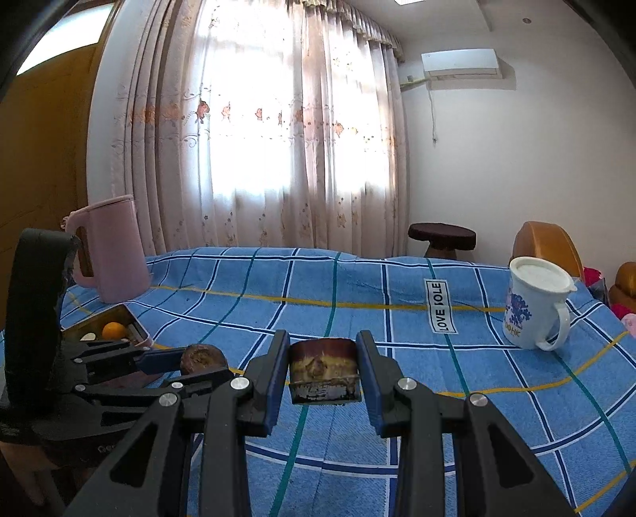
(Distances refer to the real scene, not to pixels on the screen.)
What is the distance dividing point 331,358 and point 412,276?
280mm

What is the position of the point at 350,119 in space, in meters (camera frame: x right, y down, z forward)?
(0.228, -1.184, 1.589)

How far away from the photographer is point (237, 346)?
276mm

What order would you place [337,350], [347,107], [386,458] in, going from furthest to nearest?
[347,107]
[386,458]
[337,350]

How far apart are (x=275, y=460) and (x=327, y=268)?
289mm

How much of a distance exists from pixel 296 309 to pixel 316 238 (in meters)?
1.256

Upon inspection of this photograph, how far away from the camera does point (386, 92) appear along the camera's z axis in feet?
5.766

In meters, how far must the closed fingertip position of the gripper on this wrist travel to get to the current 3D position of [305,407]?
0.103

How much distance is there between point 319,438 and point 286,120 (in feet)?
4.984

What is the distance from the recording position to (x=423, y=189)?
222.8 cm

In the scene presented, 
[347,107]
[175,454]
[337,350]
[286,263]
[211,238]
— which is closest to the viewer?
[175,454]

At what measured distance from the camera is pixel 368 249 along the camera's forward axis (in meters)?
2.092

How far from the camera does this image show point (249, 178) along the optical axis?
1206 mm

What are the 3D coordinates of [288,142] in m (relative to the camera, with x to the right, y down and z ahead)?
(-0.191, -0.783, 1.304)

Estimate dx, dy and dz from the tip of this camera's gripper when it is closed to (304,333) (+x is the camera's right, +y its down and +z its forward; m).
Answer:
(-0.022, 0.038, 0.171)

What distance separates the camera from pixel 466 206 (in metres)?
1.987

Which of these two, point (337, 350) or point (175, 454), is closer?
point (175, 454)

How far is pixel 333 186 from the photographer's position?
1592 millimetres

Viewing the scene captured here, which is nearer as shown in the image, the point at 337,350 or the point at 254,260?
the point at 337,350

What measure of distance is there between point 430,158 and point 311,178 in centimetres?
145.1

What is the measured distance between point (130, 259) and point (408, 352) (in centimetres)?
53.0

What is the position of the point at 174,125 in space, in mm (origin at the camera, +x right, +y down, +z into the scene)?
(-669, -678, 817)

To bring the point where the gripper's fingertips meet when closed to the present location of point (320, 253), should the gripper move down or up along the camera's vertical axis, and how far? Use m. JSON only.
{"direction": "up", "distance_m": 0.071}

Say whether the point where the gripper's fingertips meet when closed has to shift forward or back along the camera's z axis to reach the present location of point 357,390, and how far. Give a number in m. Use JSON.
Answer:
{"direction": "back", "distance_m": 0.031}

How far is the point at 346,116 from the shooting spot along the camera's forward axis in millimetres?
1555

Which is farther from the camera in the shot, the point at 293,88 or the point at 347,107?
the point at 347,107

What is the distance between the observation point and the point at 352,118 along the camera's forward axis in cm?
159.8
